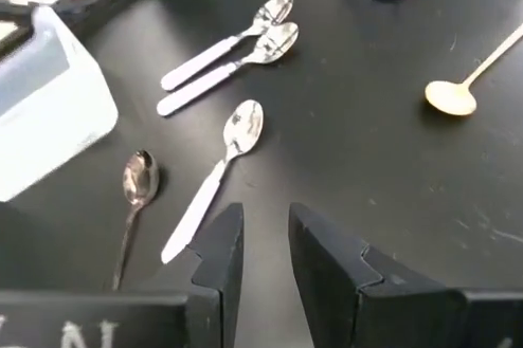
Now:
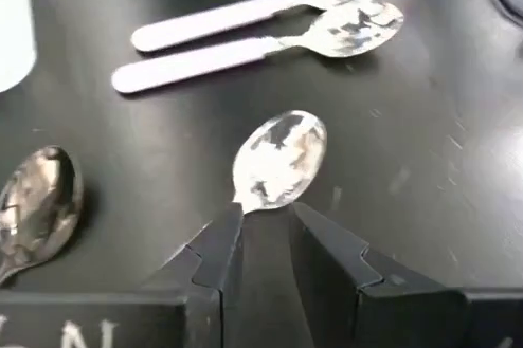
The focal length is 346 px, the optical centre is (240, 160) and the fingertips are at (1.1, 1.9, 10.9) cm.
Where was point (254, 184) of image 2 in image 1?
[231, 141]
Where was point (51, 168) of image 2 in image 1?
[141, 159]
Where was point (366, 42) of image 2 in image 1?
[282, 48]
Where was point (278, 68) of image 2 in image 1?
[241, 78]
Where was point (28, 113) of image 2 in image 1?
[122, 140]
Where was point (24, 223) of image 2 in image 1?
[137, 183]
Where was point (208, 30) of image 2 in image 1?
[198, 68]
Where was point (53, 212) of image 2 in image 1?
[147, 175]
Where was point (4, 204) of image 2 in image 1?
[126, 177]
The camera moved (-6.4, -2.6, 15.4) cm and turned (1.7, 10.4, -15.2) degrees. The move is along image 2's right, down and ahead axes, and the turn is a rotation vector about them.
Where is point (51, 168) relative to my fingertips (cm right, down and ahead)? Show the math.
In image 1: (141, 159)
Lens distortion: small
Without the rotation = (141, 159) rotated by (-1.7, -10.4, 15.2) degrees = (72, 133)
Disparity in y = 133 - 168 = -35 px
Pixels from centre = 133 - 160 = -27 px
Depth = (focal length · move down - pixels from centre · move ahead) / disparity = (346 · (-2.6) - (-27) · 15.4) / (-35) = (-899.6 - (-415.8)) / (-35) = -483.8 / (-35) = 13.8 cm
Right of the camera = (x - centre x) · depth / focal length = (51 - 240) · 13.8 / 346 = -7.5 cm
Down from the camera = (y - centre y) · depth / focal length = (168 - 160) · 13.8 / 346 = 0.3 cm
Offset = (right, down, depth) - fingertips = (-7.5, 0.3, 13.8) - (1.1, 1.9, 10.9) = (-8.6, -1.6, 2.9) cm
Between the fingers? no
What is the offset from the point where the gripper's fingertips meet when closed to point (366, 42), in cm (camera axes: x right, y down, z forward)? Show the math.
In image 1: (282, 48)
Lens distortion: small
Without the rotation = (282, 48) rotated by (-1.7, -10.4, 15.2) degrees = (246, 67)
Disparity in x = 246 - 366 = -120 px
Pixels from centre = 246 - 240 = 6 px
Depth = (focal length · move right - pixels from centre · move ahead) / disparity = (346 · (-6.4) - 6 · 15.4) / (-120) = (-2214.4 - 92.4) / (-120) = -2306.8 / (-120) = 19.2 cm
Right of the camera = (x - centre x) · depth / focal length = (366 - 240) · 19.2 / 346 = 7.0 cm
Down from the camera = (y - centre y) · depth / focal length = (42 - 160) · 19.2 / 346 = -6.5 cm
Offset = (right, down, depth) - fingertips = (7.0, -6.5, 19.2) - (1.1, 1.9, 10.9) = (5.9, -8.4, 8.3) cm
Between the fingers? no
